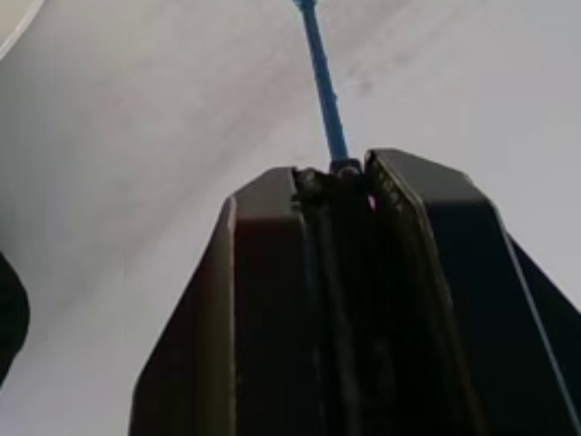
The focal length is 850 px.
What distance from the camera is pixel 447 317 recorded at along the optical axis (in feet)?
0.210

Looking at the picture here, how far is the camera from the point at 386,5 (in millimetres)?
759

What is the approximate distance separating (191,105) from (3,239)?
277mm

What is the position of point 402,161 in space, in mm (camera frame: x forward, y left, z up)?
(85, -11, 6)

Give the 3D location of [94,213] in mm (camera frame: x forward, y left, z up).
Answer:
(905, 210, 5)

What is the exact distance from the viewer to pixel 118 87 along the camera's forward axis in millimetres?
847

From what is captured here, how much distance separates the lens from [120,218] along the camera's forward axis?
2.957 feet

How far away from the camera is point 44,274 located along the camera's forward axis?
0.941m

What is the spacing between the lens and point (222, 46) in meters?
0.810

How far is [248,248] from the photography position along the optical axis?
0.235 ft

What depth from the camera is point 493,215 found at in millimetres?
74

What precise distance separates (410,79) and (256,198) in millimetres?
712

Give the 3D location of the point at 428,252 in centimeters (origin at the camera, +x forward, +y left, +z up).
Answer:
(6.9, -1.1, -0.3)

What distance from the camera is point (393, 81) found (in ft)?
2.549
